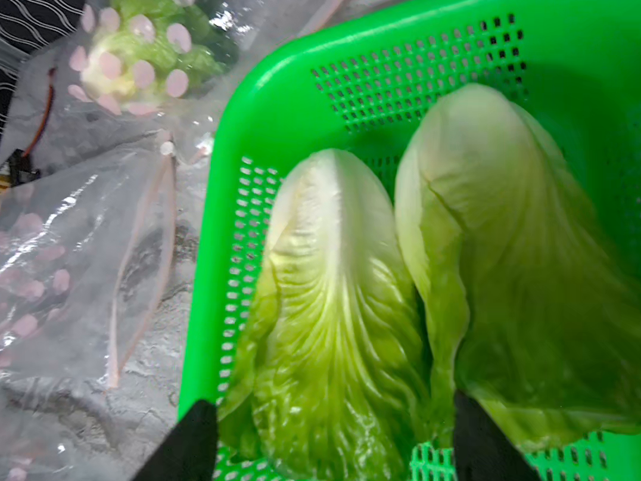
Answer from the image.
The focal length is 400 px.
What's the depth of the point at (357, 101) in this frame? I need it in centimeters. 28.0 centimeters
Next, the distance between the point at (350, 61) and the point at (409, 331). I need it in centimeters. 15.9 centimeters
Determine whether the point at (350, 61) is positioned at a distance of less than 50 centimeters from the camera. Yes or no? yes
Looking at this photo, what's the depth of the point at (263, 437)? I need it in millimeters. 219 millimeters
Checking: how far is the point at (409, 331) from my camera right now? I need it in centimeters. 22.2 centimeters
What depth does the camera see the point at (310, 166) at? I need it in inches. 10.0 inches
